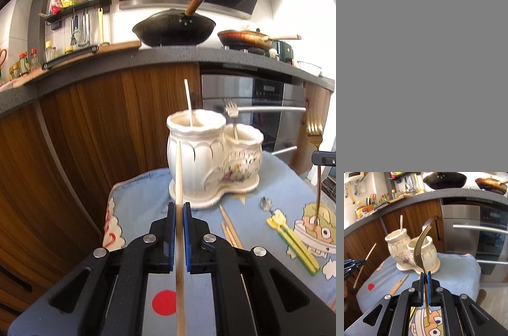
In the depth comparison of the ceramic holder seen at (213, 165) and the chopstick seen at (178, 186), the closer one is the chopstick.
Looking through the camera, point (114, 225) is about 25 cm away.
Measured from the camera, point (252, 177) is 26 cm away.
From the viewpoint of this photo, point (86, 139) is 41 cm away.
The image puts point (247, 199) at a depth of 28 cm.
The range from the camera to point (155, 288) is 16 cm.
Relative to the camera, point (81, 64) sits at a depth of 28 cm.
